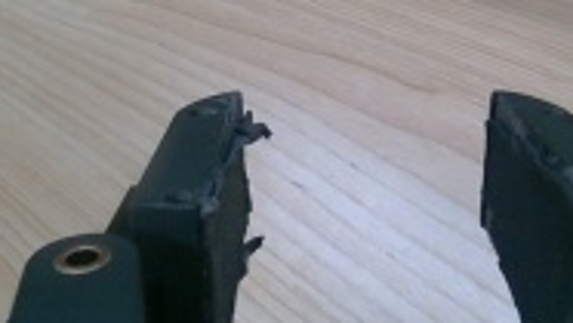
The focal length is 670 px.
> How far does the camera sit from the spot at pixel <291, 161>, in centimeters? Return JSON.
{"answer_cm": 20.7}
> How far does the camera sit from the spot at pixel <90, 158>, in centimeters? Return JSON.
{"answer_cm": 23.4}
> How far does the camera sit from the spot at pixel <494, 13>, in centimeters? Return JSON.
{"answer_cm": 21.2}
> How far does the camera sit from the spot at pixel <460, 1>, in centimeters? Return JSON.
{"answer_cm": 22.0}
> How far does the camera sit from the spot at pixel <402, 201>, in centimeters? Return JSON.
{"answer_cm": 18.7}
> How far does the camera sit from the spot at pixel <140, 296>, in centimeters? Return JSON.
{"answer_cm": 6.6}
